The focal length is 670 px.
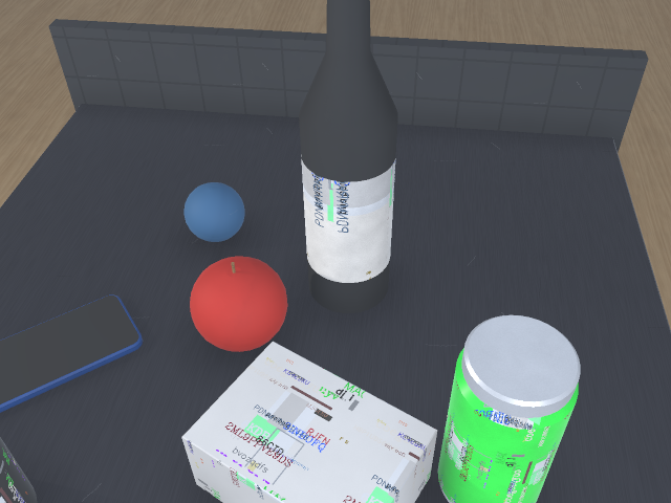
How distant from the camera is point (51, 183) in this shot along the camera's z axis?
764mm

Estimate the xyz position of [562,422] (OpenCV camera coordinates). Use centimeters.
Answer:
(13.2, 10.0, 38.8)

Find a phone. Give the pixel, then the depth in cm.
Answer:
(47, 354), 57.6 cm

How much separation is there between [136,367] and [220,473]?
0.163m

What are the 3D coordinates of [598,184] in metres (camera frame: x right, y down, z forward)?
(0.295, -0.075, 0.750)

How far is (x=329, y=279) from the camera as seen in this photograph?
59.0cm

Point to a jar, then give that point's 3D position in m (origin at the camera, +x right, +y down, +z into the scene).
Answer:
[507, 411], at (0.097, 0.090, 0.377)

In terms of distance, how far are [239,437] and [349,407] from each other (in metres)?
0.077

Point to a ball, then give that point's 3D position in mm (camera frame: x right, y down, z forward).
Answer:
(214, 212), at (-116, -38, 647)

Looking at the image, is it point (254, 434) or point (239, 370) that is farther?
point (239, 370)

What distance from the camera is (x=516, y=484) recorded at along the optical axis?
1.389 feet

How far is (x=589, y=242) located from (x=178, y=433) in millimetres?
437

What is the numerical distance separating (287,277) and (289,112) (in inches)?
11.33

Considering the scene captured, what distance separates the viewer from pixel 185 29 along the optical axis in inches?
31.84

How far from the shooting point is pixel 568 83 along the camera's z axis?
0.777 m

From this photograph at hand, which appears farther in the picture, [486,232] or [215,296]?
[486,232]

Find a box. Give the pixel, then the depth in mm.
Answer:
[306, 439], 447 mm

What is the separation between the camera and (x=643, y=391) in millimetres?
548

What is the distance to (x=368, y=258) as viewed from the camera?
22.54 inches

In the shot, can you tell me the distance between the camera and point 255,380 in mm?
483

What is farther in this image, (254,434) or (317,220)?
(317,220)
